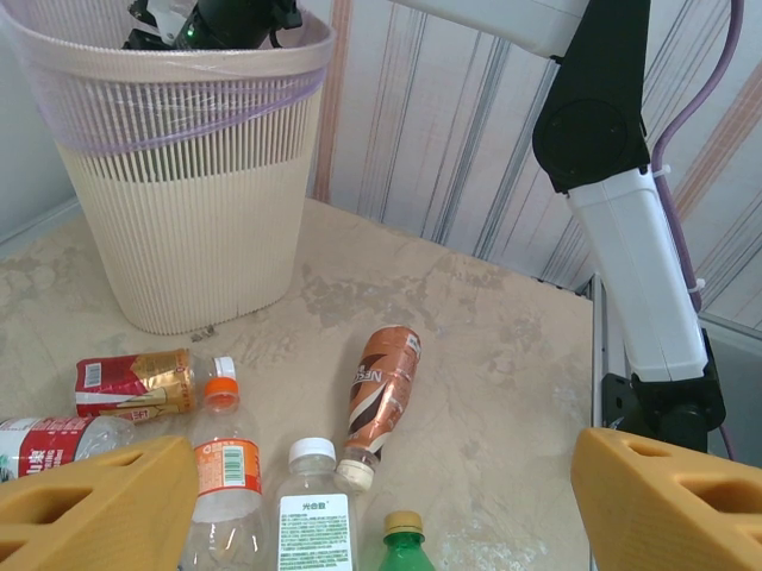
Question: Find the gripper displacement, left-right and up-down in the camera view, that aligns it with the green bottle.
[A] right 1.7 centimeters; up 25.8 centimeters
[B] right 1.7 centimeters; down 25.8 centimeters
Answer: B

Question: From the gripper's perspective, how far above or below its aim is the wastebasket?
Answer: Up 0.8 centimeters.

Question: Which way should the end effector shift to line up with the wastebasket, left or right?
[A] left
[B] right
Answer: A

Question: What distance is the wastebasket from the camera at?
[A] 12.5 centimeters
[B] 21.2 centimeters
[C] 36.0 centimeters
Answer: C

